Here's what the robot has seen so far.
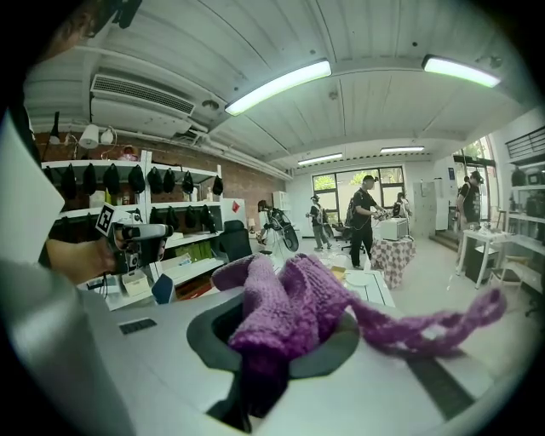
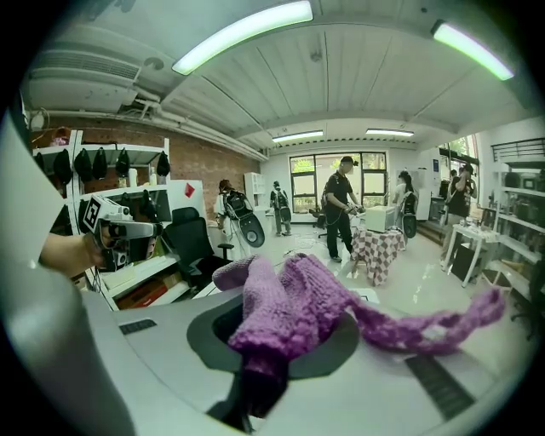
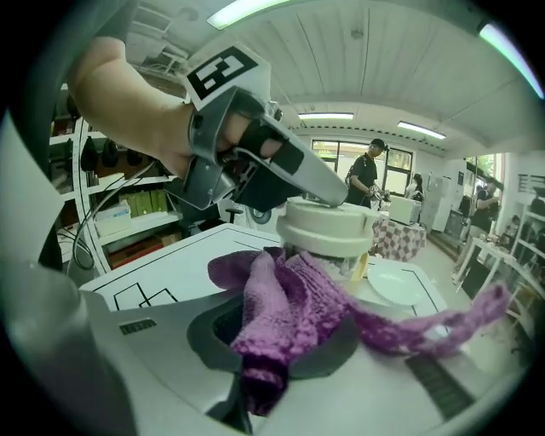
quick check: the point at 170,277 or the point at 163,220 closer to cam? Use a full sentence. Comparing the point at 170,277 with the point at 163,220, the nearer to the camera is the point at 170,277.
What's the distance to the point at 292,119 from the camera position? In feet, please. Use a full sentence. The range from the camera to the point at 292,119 is 12.2 feet.
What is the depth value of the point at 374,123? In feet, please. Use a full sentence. Seen from the camera, the point at 374,123 lies at a depth of 9.2 feet.
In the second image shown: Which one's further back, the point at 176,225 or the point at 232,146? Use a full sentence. Ranking the point at 176,225 and the point at 232,146 by depth, the farther comes out as the point at 232,146.
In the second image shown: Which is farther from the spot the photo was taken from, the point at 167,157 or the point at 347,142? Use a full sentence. Of the point at 167,157 and the point at 347,142, the one with the larger depth is the point at 347,142.
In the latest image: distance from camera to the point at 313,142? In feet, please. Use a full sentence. The estimated depth of the point at 313,142 from the camera is 15.3 feet.
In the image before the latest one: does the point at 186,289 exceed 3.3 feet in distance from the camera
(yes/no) yes
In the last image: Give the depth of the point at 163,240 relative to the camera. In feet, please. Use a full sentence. From the lens, the point at 163,240 is about 4.7 feet away.
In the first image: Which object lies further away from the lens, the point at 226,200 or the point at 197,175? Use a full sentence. Between the point at 226,200 and the point at 197,175, the more distant from the lens is the point at 226,200.
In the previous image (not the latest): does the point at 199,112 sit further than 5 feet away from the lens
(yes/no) yes
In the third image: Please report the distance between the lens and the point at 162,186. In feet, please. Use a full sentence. In camera coordinates, the point at 162,186 has a depth of 4.5 feet.
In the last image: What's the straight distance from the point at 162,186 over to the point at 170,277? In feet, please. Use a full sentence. The direct distance between the point at 162,186 and the point at 170,277 works out to 5.7 feet.
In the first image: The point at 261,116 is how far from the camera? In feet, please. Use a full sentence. The distance from the camera to the point at 261,116 comes out to 6.8 feet.
